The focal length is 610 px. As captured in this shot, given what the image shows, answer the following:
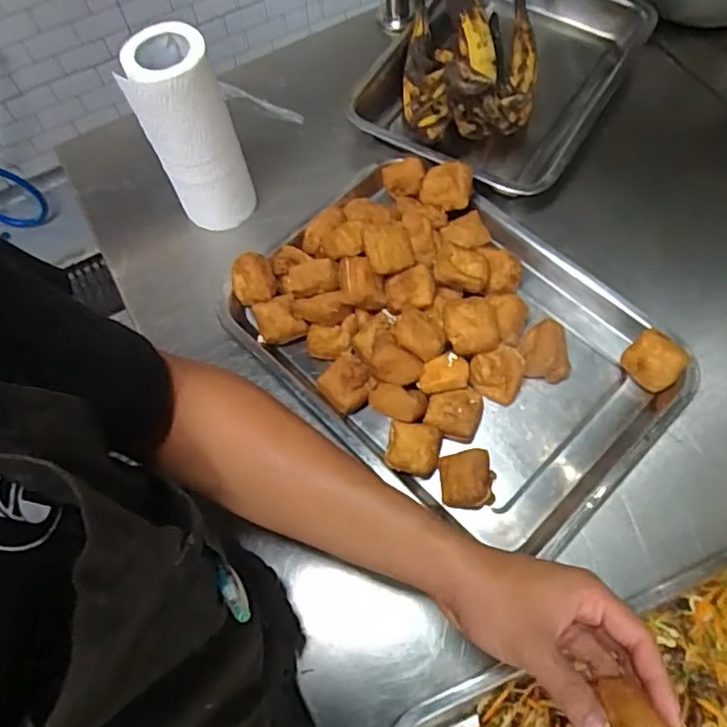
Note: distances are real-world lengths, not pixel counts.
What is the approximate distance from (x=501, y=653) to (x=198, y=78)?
21.24 inches

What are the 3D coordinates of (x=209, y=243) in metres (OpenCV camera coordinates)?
(-0.185, -0.144, 0.728)

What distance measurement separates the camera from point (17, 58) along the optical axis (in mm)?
1624

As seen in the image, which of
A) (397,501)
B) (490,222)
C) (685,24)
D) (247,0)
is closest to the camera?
(397,501)

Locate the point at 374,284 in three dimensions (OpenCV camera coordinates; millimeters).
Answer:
(11, -78, 605)

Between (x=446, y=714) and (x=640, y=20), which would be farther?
(x=640, y=20)

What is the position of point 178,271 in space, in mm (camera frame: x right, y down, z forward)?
(-225, -112, 739)

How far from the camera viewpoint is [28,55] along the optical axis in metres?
1.636

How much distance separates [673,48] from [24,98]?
1.688 meters

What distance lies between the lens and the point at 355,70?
0.858 m

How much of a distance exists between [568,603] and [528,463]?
0.221 metres

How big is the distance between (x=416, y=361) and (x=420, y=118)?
31.2 cm

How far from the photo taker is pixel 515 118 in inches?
26.60

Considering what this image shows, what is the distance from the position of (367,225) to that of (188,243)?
0.845ft

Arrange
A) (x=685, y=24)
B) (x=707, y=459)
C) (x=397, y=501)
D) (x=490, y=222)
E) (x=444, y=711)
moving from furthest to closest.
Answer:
1. (x=685, y=24)
2. (x=490, y=222)
3. (x=707, y=459)
4. (x=444, y=711)
5. (x=397, y=501)

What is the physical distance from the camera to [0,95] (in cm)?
169.9

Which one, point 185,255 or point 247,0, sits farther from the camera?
point 247,0

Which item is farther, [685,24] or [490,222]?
[685,24]

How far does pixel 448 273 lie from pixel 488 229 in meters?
0.109

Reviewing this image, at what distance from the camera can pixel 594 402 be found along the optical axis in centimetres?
59.6

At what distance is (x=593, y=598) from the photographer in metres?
0.366

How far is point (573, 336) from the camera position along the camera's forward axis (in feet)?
2.052

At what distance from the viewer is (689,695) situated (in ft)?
1.564
